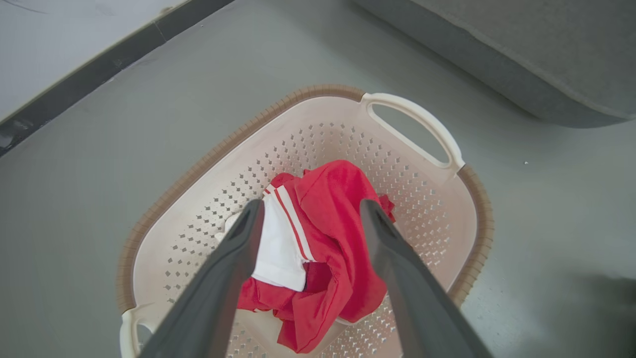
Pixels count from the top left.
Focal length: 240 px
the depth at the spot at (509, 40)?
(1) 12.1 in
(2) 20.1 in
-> (1)
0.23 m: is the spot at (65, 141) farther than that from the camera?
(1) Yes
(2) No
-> (1)
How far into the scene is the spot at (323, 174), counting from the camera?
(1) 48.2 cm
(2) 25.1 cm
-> (2)
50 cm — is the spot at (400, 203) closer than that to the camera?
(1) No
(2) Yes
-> (2)
